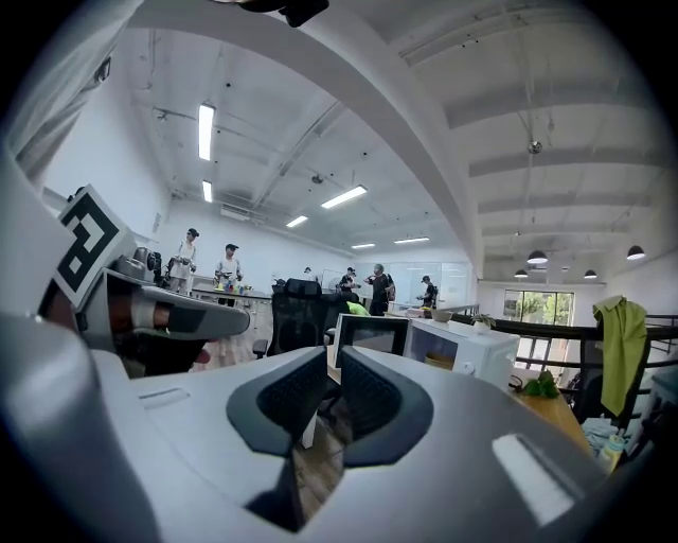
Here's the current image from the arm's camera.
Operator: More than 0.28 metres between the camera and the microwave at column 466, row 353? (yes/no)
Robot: Yes.
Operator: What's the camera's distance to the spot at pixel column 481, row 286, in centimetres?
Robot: About 445.9 centimetres.
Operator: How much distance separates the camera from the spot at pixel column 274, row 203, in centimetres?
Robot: About 477.5 centimetres.
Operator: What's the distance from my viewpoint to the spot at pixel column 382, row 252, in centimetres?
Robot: About 611.6 centimetres.
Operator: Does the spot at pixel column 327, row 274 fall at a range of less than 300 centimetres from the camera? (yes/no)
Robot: No.
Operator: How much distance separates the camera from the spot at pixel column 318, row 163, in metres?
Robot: About 3.056 metres.
